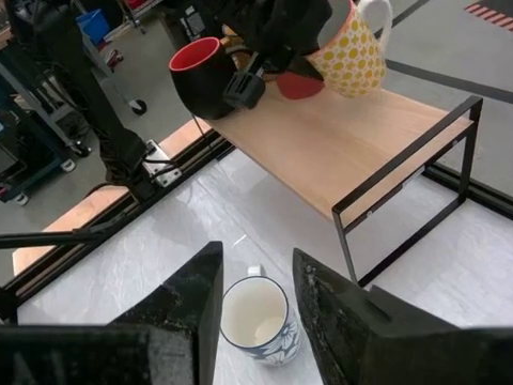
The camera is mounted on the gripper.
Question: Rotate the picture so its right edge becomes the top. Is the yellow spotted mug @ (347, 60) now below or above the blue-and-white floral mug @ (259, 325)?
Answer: above

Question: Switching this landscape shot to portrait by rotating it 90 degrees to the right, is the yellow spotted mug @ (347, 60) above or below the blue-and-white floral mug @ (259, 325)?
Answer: below

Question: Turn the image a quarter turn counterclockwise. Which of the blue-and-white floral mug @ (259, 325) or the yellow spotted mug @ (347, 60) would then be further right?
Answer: the blue-and-white floral mug

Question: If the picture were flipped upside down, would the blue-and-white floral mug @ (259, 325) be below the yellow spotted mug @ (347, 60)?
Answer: no

